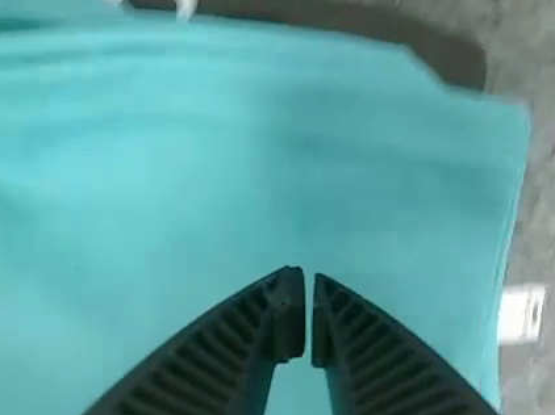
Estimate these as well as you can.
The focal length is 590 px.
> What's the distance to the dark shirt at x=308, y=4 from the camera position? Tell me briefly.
The z-distance from the camera to the dark shirt at x=308, y=4 is 7.4 in.
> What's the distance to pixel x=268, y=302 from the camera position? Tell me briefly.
The z-distance from the camera to pixel x=268, y=302 is 4.8 in.
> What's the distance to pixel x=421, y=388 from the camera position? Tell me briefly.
The z-distance from the camera to pixel x=421, y=388 is 3.7 in.
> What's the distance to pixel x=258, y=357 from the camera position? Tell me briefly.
The z-distance from the camera to pixel x=258, y=357 is 4.3 in.
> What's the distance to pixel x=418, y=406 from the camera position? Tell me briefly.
The z-distance from the camera to pixel x=418, y=406 is 3.6 in.
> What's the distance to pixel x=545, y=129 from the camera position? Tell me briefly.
The z-distance from the camera to pixel x=545, y=129 is 7.7 in.
